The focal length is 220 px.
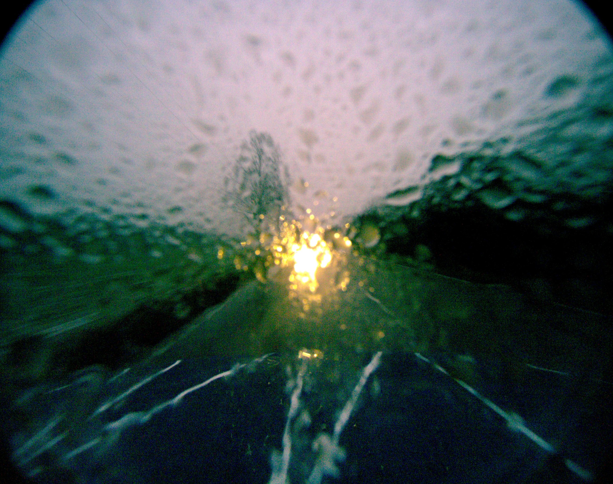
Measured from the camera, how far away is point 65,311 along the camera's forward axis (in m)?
9.57

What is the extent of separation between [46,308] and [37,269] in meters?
29.7

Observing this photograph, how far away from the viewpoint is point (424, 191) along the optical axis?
25078 millimetres

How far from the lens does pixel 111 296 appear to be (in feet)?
43.0

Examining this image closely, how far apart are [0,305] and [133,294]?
6.13 meters

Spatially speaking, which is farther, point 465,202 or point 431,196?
point 431,196

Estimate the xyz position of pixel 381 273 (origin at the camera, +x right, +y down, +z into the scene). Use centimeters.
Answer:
(369, 143, 1076)

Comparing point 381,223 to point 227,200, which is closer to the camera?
point 227,200

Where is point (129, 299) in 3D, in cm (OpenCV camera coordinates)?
(-921, 285, 1112)

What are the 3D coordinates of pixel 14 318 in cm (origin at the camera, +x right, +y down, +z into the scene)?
(-1289, 324, 947)

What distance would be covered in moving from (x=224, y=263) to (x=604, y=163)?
35.5 metres

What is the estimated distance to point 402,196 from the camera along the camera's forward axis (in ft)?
97.9

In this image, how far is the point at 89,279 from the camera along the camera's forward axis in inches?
770

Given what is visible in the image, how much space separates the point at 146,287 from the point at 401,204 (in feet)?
98.6

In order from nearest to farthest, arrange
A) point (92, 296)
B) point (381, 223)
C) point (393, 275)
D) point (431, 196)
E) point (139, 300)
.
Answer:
point (393, 275) < point (139, 300) < point (92, 296) < point (431, 196) < point (381, 223)

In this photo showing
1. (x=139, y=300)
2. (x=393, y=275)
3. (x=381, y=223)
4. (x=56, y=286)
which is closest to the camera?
(x=393, y=275)

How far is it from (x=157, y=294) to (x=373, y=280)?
11.8 m

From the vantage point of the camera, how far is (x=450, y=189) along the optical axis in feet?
63.9

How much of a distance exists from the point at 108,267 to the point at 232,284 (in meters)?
31.6

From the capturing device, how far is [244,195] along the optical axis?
20.8 m

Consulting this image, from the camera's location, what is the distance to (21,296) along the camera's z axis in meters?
13.5

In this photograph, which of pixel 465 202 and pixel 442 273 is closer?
pixel 442 273

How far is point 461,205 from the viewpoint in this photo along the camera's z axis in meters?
18.4
